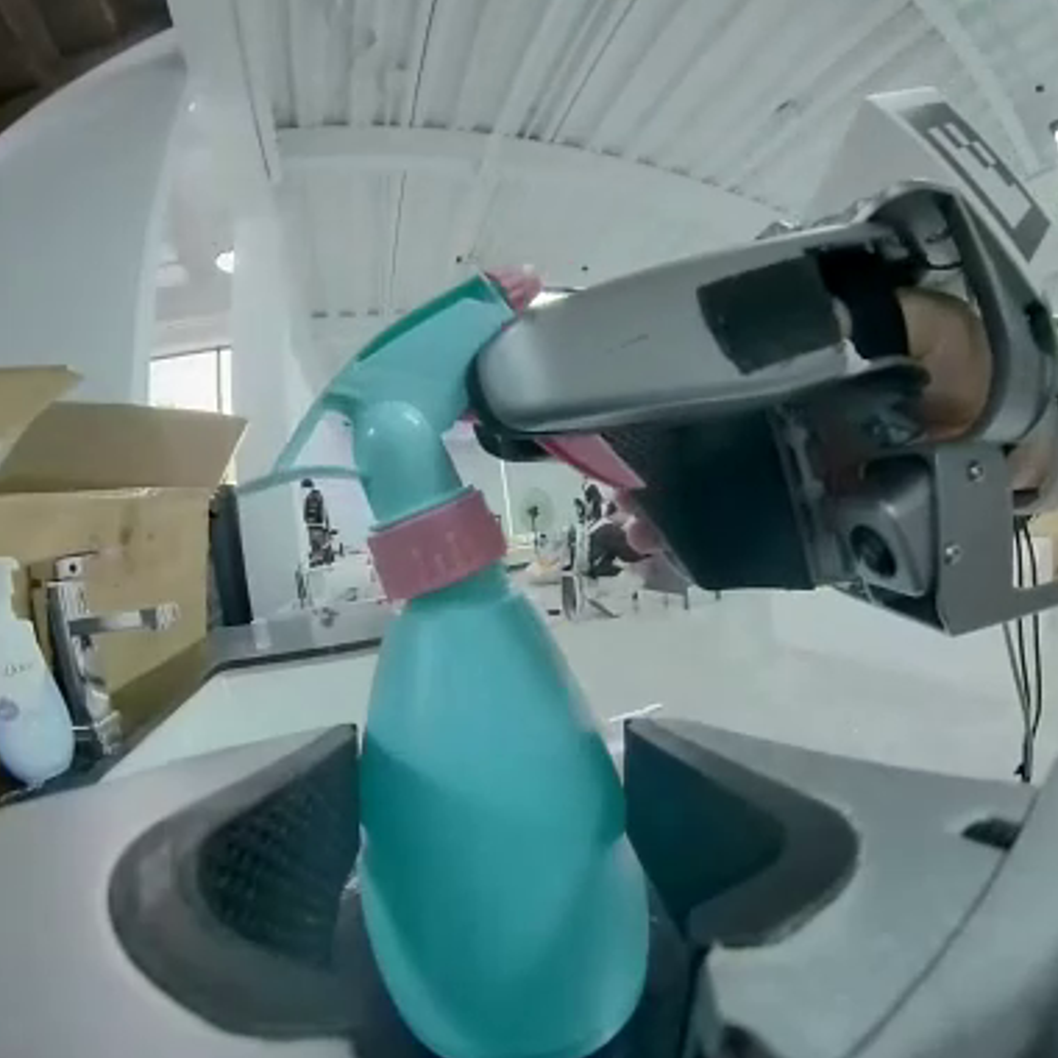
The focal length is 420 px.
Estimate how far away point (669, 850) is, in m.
0.082
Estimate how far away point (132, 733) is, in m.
0.321
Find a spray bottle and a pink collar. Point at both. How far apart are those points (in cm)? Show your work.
Spray bottle: pixel (496, 847), depth: about 8.5 cm
Pink collar: pixel (438, 549), depth: about 10.2 cm
Offset across the image: about 7.2 cm
Depth offset = 10.2 - 8.5 = 1.7 cm
Straight-line distance = sqrt(offset across the image^2 + depth offset^2) = sqrt(7.2^2 + 1.7^2) = 7.4 cm
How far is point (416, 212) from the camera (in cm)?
211.0
